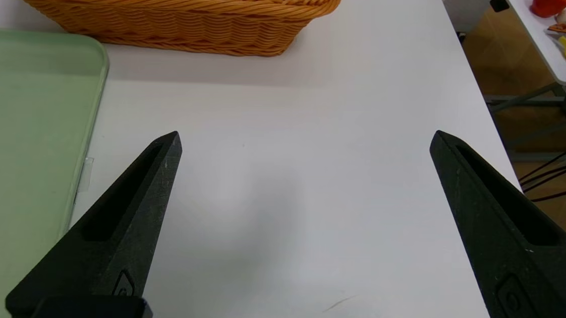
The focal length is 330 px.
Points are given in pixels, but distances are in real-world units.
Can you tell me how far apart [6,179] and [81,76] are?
0.115 m

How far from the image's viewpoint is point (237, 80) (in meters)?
0.343

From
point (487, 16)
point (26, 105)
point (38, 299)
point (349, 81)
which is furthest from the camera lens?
point (487, 16)

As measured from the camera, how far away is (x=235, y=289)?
240mm

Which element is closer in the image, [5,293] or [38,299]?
[38,299]

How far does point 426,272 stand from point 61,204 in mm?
294

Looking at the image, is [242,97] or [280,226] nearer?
[280,226]

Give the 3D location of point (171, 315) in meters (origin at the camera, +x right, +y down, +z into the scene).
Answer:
(-0.077, 0.108, 0.224)

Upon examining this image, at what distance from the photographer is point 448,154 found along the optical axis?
11.5 cm

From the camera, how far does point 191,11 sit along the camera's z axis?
272mm

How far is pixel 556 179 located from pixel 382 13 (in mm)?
1481

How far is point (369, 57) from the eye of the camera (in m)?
0.397

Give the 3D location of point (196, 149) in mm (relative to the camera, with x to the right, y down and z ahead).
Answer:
(-77, -8, 294)

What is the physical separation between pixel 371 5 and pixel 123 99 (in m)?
0.345

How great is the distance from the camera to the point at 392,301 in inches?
9.99

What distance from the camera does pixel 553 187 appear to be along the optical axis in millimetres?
1424

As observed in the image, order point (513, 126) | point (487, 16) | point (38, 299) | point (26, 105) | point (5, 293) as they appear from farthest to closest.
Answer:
point (487, 16)
point (513, 126)
point (26, 105)
point (5, 293)
point (38, 299)

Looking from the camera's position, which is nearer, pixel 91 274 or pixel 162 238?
pixel 91 274

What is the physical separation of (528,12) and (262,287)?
1.166m

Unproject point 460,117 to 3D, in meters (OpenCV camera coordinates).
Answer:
(0.200, -0.046, 0.371)

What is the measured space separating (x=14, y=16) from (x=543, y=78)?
2.107m

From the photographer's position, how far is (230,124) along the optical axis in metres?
0.313

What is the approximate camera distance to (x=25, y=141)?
26.8 centimetres
